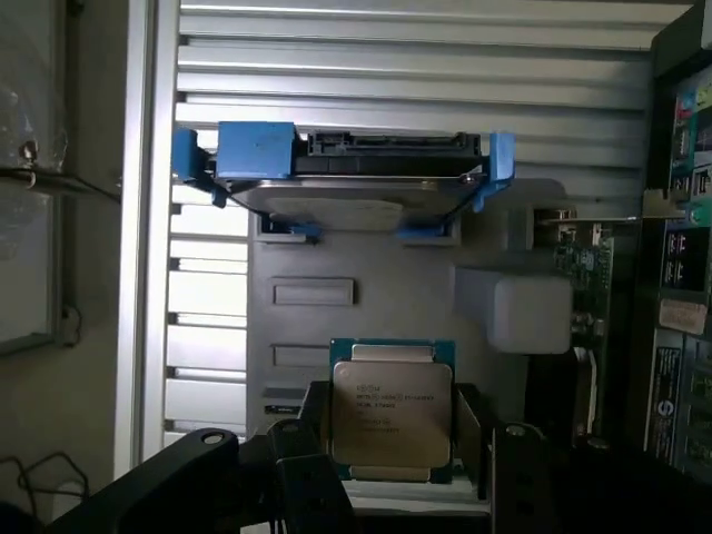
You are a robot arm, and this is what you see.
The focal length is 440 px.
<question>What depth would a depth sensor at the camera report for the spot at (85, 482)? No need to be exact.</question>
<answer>118 centimetres</answer>
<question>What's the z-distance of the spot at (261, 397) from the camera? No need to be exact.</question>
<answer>30 centimetres</answer>
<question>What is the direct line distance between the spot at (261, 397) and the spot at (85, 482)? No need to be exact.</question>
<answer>121 centimetres</answer>
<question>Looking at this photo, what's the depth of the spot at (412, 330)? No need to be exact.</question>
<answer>30 centimetres</answer>
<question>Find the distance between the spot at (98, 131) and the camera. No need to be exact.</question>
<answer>113 centimetres</answer>
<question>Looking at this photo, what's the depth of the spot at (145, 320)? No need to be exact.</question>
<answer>32 centimetres</answer>
